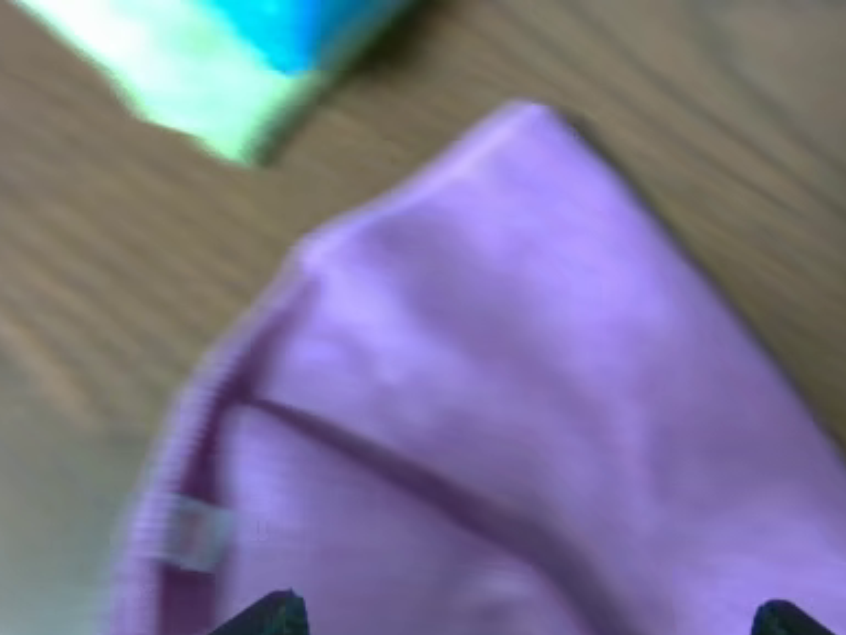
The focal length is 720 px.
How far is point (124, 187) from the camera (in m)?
0.256
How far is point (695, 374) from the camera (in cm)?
24.1
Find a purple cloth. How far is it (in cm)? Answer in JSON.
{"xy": [510, 453], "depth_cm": 23.6}
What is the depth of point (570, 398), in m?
0.240
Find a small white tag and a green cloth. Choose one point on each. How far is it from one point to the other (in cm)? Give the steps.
Small white tag: at (203, 524), depth ≈ 23.3 cm
Green cloth: at (196, 84), depth ≈ 23.1 cm
Offset across the image ≈ 14.4 cm
Depth offset = 23.3 - 23.1 = 0.2 cm
Distance = √(offset across the image² + depth offset²) = √(14.4² + 0.2²) = 14.4 cm
